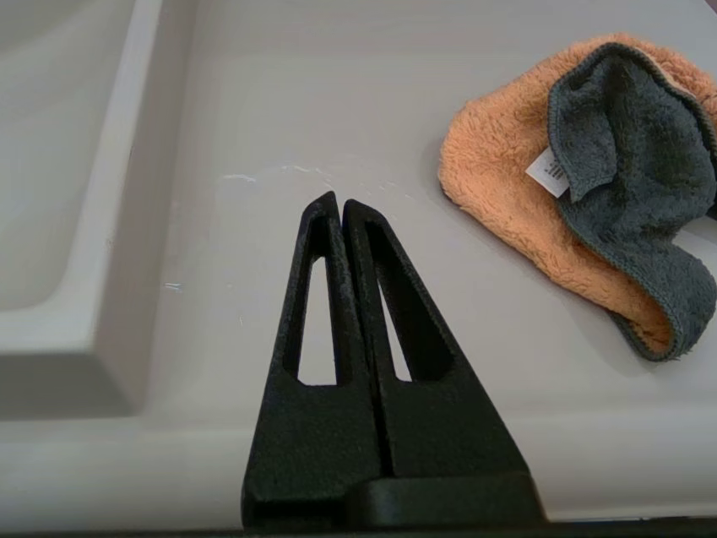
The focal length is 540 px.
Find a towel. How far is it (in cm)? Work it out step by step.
Pixel: (665, 160)
Endpoints: (550, 277), (712, 80)
Apparent size = √((712 - 550)² + (277 - 80)²) = 255 px
Physical size ≈ 12.2 cm
Depth = focal length × physical size / apparent size = 540 × 12.2 / 255 = 25.8 cm
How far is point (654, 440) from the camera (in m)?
0.207
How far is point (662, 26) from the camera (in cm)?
33.7
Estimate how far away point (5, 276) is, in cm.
28.1
